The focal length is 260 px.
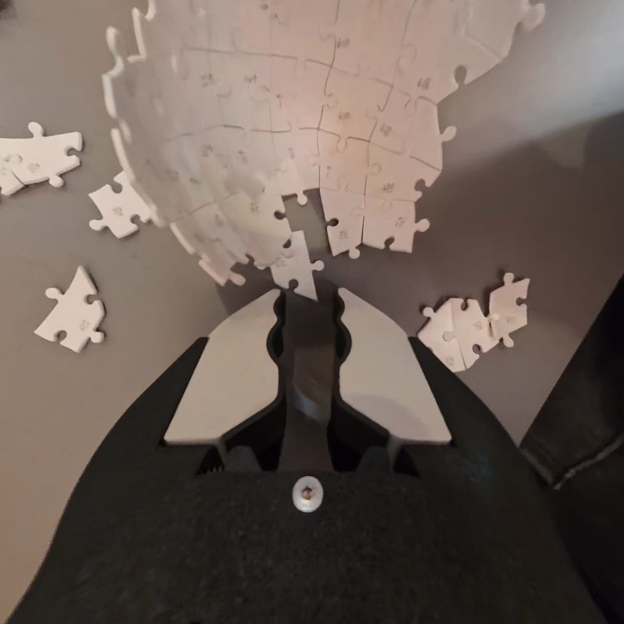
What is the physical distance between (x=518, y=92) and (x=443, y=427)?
0.210 metres

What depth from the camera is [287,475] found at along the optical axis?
0.052 metres

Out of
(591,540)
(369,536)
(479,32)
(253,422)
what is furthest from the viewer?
(591,540)

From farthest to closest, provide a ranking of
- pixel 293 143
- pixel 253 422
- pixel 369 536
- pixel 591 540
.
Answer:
pixel 591 540 > pixel 293 143 > pixel 253 422 > pixel 369 536

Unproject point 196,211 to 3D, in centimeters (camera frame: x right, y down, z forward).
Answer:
(-4.7, -4.1, 10.7)

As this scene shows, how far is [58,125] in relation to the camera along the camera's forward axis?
0.453 ft

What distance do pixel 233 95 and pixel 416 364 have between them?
13.1cm

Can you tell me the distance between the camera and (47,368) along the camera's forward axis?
13.5 centimetres

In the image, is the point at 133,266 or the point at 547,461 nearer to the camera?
the point at 133,266

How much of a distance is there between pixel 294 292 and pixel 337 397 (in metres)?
0.084

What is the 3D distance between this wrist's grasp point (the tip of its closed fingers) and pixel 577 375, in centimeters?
23.4

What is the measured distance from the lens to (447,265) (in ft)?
0.505

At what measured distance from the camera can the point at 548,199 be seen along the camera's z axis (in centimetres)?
16.0

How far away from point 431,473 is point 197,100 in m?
0.146

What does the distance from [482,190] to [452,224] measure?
0.028 metres

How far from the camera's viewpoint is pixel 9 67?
137 mm

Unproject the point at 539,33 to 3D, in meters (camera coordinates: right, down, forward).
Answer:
(0.141, -0.172, 0.162)

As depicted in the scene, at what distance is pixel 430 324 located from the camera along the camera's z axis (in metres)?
0.150

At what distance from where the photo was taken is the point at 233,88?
0.111 meters

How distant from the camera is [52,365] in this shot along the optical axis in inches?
5.33

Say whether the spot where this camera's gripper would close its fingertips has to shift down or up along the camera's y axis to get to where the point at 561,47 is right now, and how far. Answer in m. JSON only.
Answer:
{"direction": "up", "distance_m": 0.154}

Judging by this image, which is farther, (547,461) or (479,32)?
(547,461)

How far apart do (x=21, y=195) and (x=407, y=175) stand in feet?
0.651

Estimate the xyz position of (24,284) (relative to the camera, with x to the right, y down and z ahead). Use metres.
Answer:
(-0.148, -0.014, 0.135)

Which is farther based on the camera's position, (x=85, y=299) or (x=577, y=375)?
(x=577, y=375)

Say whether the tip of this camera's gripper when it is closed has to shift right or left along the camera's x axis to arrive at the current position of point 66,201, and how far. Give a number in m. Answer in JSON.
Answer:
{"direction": "left", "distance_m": 0.128}

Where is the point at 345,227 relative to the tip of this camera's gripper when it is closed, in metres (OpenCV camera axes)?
(0.020, -0.037, 0.003)
